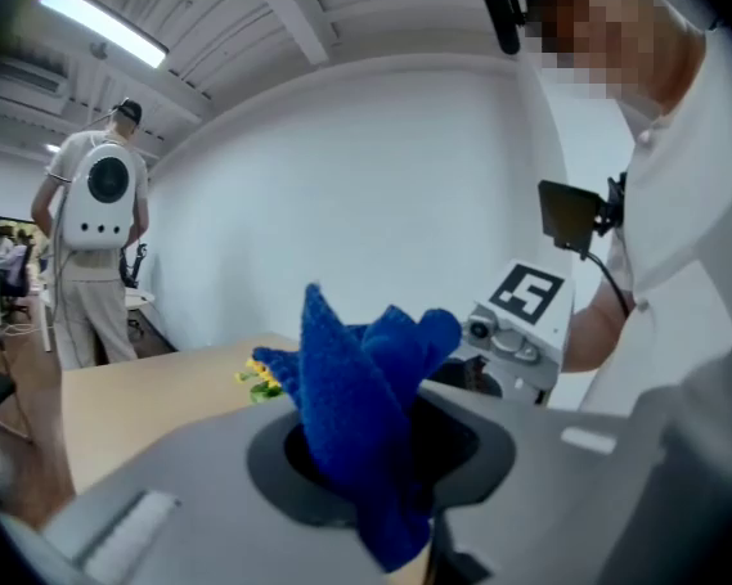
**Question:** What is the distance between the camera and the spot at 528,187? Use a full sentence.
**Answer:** The camera depth at the spot at 528,187 is 64.9 centimeters.

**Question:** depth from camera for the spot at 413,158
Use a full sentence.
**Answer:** The spot at 413,158 is at a depth of 79.6 centimeters.

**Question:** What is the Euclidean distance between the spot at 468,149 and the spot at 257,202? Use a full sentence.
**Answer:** As the crow flies, the spot at 468,149 to the spot at 257,202 is 123.6 centimeters.

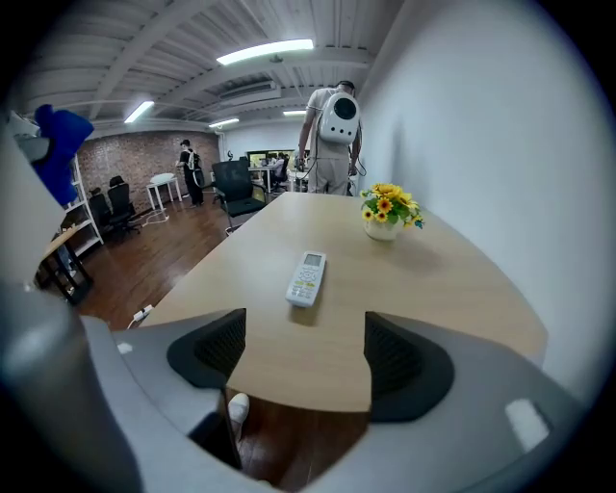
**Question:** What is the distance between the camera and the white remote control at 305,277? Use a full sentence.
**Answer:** The camera depth at the white remote control at 305,277 is 25.9 centimeters.

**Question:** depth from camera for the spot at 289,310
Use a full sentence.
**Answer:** The spot at 289,310 is at a depth of 21.9 centimeters.

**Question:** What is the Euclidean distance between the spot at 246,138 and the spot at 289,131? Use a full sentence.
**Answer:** As the crow flies, the spot at 246,138 to the spot at 289,131 is 163.8 centimeters.

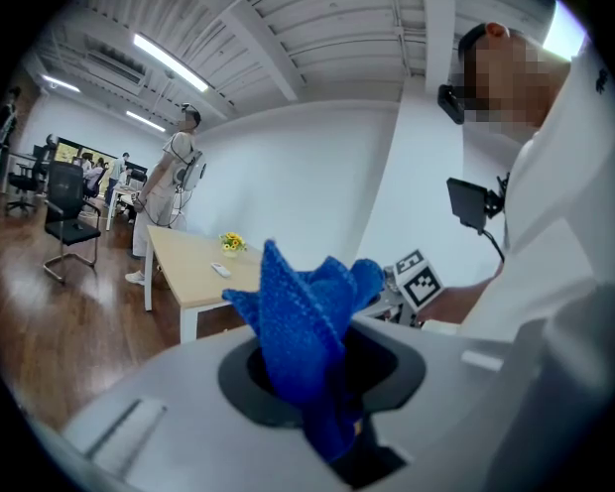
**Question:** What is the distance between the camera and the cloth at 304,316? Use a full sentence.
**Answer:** The camera depth at the cloth at 304,316 is 6.2 centimeters.

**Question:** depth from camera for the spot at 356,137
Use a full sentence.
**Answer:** The spot at 356,137 is at a depth of 116.1 centimeters.

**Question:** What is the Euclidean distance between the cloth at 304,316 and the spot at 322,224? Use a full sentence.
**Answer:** As the crow flies, the cloth at 304,316 to the spot at 322,224 is 123.2 centimeters.

